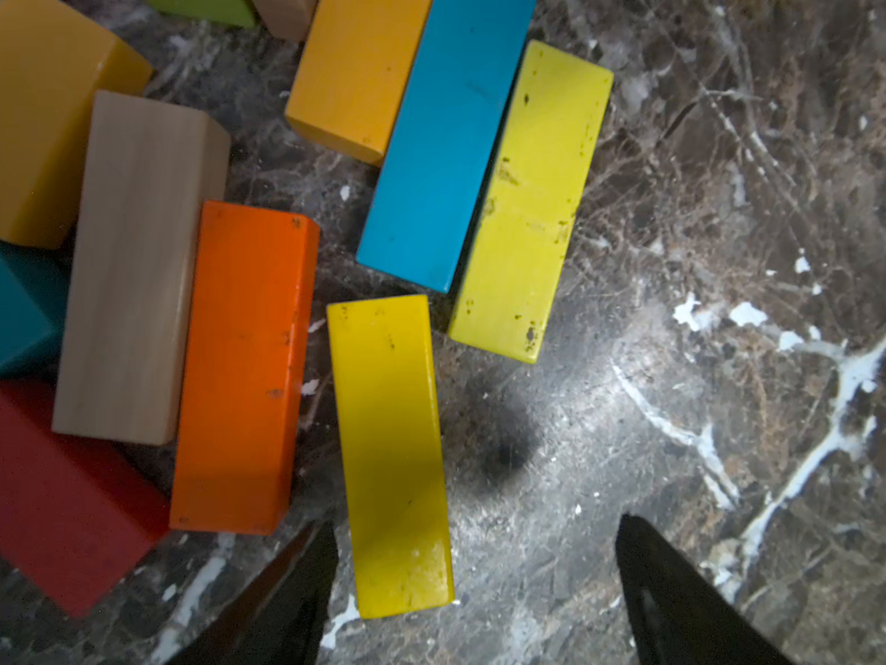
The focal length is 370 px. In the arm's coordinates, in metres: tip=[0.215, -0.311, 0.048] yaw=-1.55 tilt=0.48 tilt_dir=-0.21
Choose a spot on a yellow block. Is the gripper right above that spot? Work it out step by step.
Yellow block: at (391, 449)
Where the gripper would land: (459, 476)
Offset right in the picture ~ -0.022 m
Offset up in the picture ~ 0.014 m
Picture right, in the arm's axes = (cos(yaw), sin(yaw)) = (cos(-1.55), sin(-1.55)) = (0.021, -1.000)
Picture up, in the arm's axes = (-sin(yaw), cos(yaw)) = (1.000, 0.021)
Move = offset right * picture right + offset up * picture up = -0.022 * (0.021, -1.000) + 0.014 * (1.000, 0.021) = (0.014, 0.022) m
Goal = tip + move = (0.215, -0.311) + (0.014, 0.022) = (0.229, -0.289) m
Distance to move = sqrt(0.014**2 + 0.022**2) = 0.026 m
Lined up (within 0.02 m)? 0.026 >= 0.02, so no
